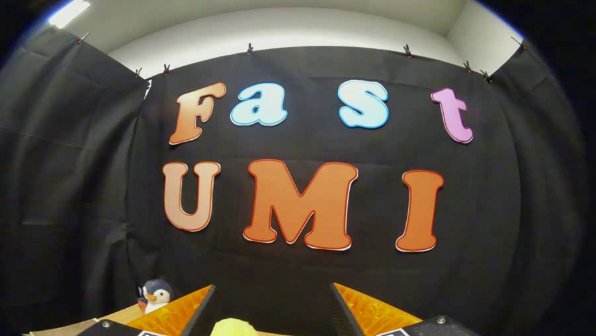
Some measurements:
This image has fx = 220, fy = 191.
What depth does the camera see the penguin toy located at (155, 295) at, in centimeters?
43.6 centimeters
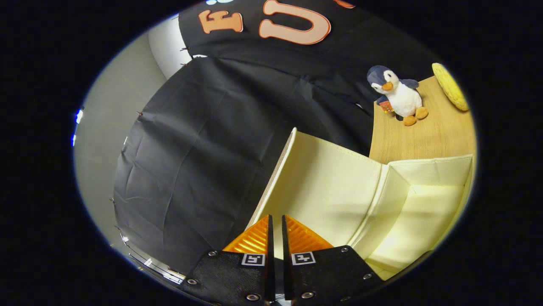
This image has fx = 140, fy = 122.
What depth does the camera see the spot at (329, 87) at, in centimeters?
67.6 centimeters
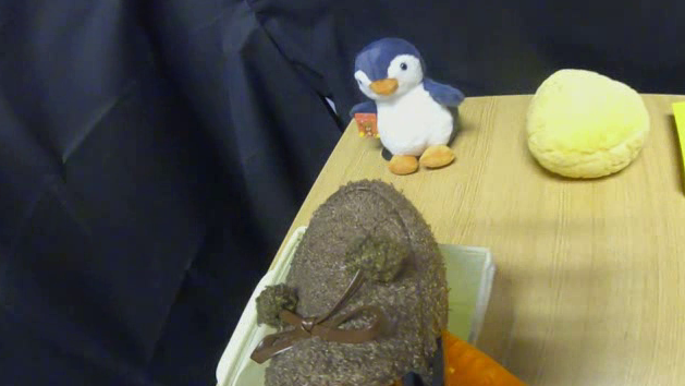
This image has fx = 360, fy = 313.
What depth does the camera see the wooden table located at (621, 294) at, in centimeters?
28.6 centimeters
